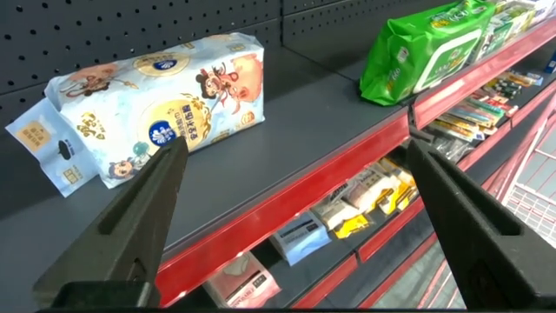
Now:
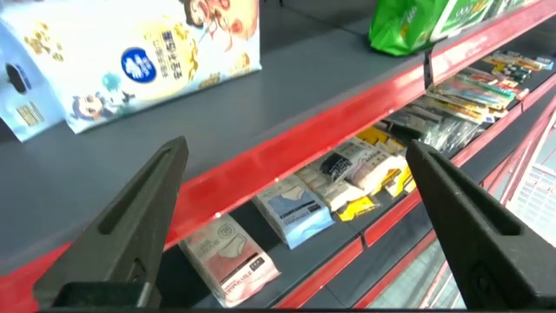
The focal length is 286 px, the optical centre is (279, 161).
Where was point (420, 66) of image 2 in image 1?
[404, 116]
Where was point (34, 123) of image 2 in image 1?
[75, 181]
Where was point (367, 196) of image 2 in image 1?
[362, 214]
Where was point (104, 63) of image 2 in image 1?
[136, 135]
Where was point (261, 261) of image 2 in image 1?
[264, 278]
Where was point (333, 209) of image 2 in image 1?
[330, 227]
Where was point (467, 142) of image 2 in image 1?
[458, 159]
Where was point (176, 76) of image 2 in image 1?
[192, 137]
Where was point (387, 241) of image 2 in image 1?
[382, 251]
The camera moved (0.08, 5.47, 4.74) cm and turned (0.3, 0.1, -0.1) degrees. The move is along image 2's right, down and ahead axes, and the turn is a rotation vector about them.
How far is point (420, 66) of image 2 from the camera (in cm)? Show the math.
In image 1: (404, 116)
Lens distortion: small
Corrected for the turn = (404, 116) rotated by (-0.3, -0.1, 0.1) degrees = (403, 118)
Shift in y = 118 - 66 = 52 px
Pixels from centre = 118 - 161 = -43 px
Depth = (focal length · move down - pixels from centre · move ahead) / shift = (286 · 5.47 - (-43) · 4.74) / 52 = (1564.42 - (-203.82)) / 52 = 1768.24 / 52 = 34.0 cm
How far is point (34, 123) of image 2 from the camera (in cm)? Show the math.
In image 1: (75, 181)
Lens distortion: small
Corrected for the turn = (75, 181) rotated by (-0.3, -0.1, 0.1) degrees = (74, 182)
Shift in y = 182 - 123 = 59 px
Pixels from centre = 182 - 161 = 21 px
Depth = (focal length · move down - pixels from centre · move ahead) / shift = (286 · 5.47 - 21 · 4.74) / 59 = (1564.42 - 99.54) / 59 = 1464.88 / 59 = 24.8 cm
